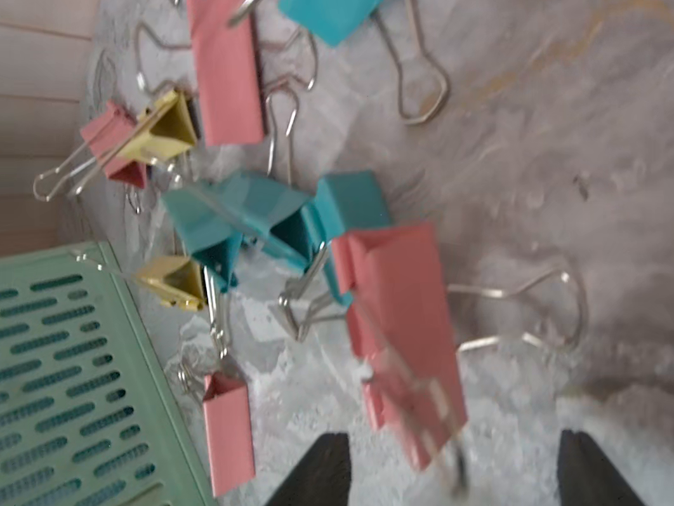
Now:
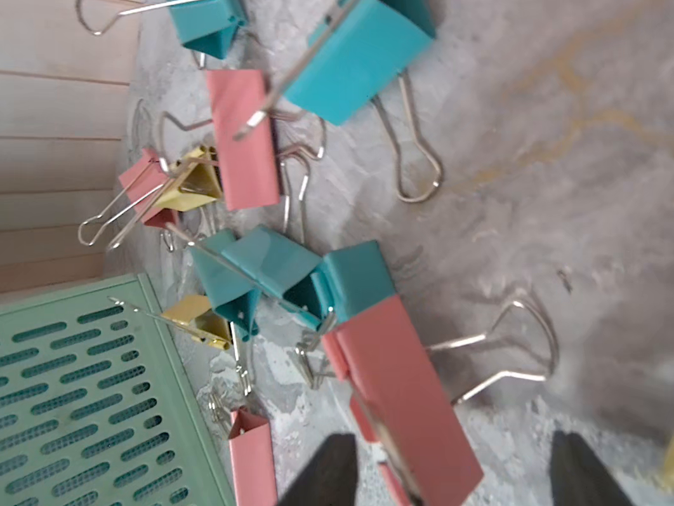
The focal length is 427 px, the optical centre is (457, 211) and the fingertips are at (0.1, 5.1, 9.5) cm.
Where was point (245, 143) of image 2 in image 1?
[226, 73]
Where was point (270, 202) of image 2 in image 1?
[253, 139]
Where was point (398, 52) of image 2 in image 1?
out of view
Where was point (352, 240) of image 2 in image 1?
[346, 170]
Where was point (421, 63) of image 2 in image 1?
out of view
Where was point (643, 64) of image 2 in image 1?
out of view
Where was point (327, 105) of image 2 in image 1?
[322, 18]
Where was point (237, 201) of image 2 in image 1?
[217, 138]
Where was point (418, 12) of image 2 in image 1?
out of view
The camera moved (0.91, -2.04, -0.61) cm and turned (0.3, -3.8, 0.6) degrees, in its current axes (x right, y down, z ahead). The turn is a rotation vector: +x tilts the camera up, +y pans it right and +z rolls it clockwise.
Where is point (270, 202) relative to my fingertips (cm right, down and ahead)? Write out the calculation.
Same point in image 1: (253, 139)
Lens distortion: small, but non-square pixels can throw off triangulation
Estimated depth ~ 17.5 cm
Right of the camera = (x - centre x) * depth / focal length = (270 - 457) * 17.5 / 427 = -7.7 cm
Down from the camera = (y - centre y) * depth / focal length = (202 - 211) * 17.5 / 427 = -0.4 cm
Offset = (right, down, depth) - fingertips = (-7.7, -0.4, 17.5) - (0.1, 5.1, 9.5) = (-7.8, -5.5, 8.0) cm
Would the fingertips close on that exact spot? no
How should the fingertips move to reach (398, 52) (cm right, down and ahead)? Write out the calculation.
Same point in image 1: out of view, so can't triangulate
Estimated depth ~ 11.3 cm
Right of the camera ~ -1.5 cm
Down from the camera ~ -3.9 cm
Offset = (right, down, depth) - fingertips = (-1.5, -3.9, 11.3) - (0.1, 5.1, 9.5) = (-1.6, -9.0, 1.8) cm
Would the fingertips close on that exact spot? no
